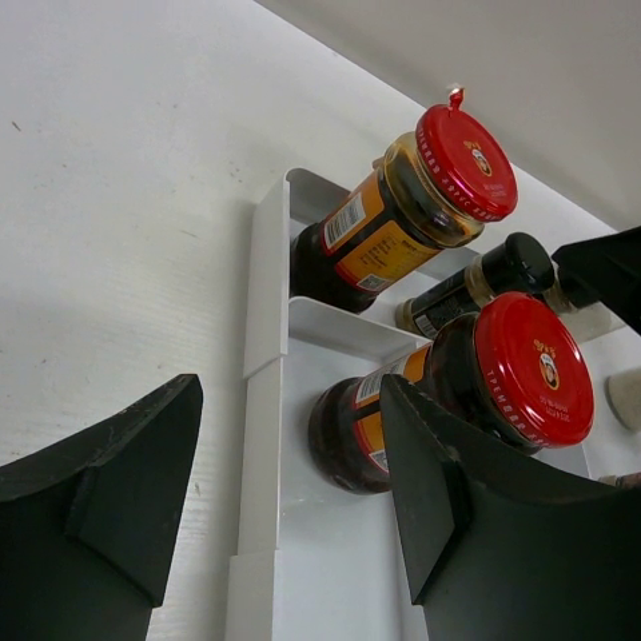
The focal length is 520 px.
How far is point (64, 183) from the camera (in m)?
0.280
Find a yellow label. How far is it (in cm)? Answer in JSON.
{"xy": [387, 254], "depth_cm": 28.2}
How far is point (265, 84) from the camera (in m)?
0.416
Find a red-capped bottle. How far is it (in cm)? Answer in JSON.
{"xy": [506, 367], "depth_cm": 19.5}
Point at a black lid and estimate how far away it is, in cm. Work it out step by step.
Pixel: (518, 266)
Opposite edges: (482, 263), (550, 263)
Span in pixels = 550 - 482 = 68 px
Real span: about 4.3 cm
Depth = focal length * real span / span in pixels = 520 * 4.3 / 68 = 32.9 cm
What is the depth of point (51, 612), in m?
0.070
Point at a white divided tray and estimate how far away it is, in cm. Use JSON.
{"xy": [317, 570], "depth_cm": 26.7}
